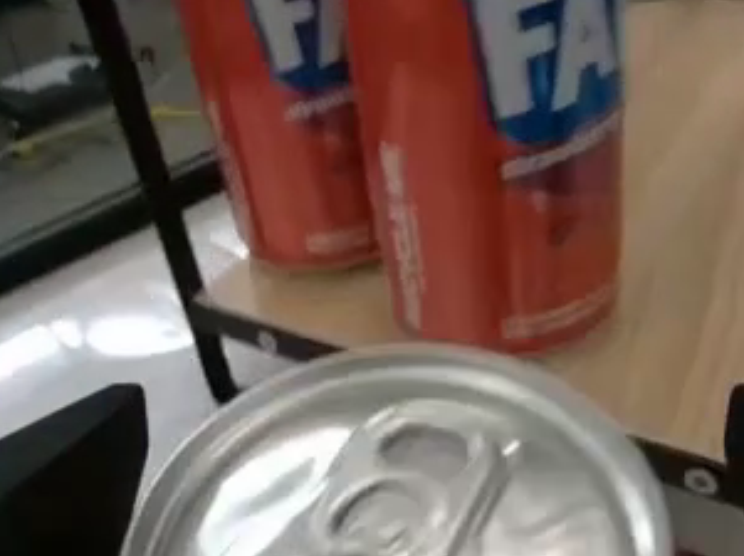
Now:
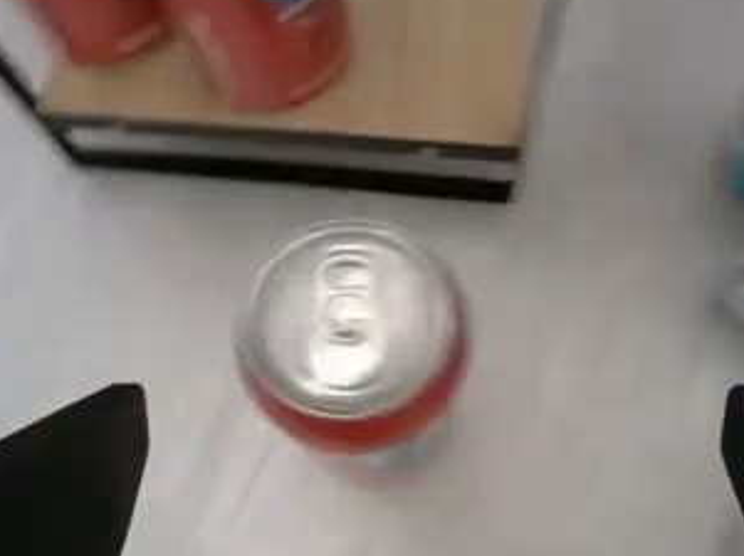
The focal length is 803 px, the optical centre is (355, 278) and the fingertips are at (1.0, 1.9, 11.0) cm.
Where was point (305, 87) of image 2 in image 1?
[531, 324]
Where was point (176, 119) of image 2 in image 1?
[338, 339]
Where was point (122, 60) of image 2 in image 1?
[313, 265]
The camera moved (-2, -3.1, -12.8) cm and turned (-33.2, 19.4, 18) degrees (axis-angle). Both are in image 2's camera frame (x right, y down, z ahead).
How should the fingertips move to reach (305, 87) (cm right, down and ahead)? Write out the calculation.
In image 1: (531, 324)
Lens distortion: small
Corrected for the turn = (531, 324) rotated by (33.2, -19.4, -18) degrees = (181, -199)
Disparity in y = -199 − 87 = -286 px
Pixels from centre = -199 − 278 = -477 px
Depth = (focal length × move down − pixels from centre × move ahead) / disparity = (803 × (-3.1) − (-477) × (-12.8)) / (-286) = (-2489.3 − 6105.6) / (-286) = -8594.9 / (-286) = 30.1 cm
Right of the camera = (x − centre x) × depth / focal length = (305 − 355) × 30.1 / 803 = -1.9 cm
Down from the camera = (y − centre y) × depth / focal length = (87 − 278) × 30.1 / 803 = -7.2 cm
From the fingertips = (right, down, depth) − fingertips = (-1.9, -7.2, 30.1) − (1.0, 1.9, 11.0) = (-2.9, -9.1, 19.1) cm
Between the fingers? no
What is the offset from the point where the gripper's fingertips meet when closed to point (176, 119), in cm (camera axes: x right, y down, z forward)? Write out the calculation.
In image 1: (338, 339)
Lens distortion: small
Corrected for the turn = (338, 339) rotated by (33.2, -19.4, -18) degrees = (-34, -120)
Disparity in y = -120 − 119 = -239 px
Pixels from centre = -120 − 278 = -398 px
Depth = (focal length × move down − pixels from centre × move ahead) / disparity = (803 × (-3.1) − (-398) × (-12.8)) / (-239) = (-2489.3 − 5094.4) / (-239) = -7583.7 / (-239) = 31.7 cm
Right of the camera = (x − centre x) × depth / focal length = (176 − 355) × 31.7 / 803 = -7.1 cm
Down from the camera = (y − centre y) × depth / focal length = (119 − 278) × 31.7 / 803 = -6.3 cm
From the fingertips = (right, down, depth) − fingertips = (-7.1, -6.3, 31.7) − (1.0, 1.9, 11.0) = (-8.1, -8.2, 20.7) cm
Between the fingers? no
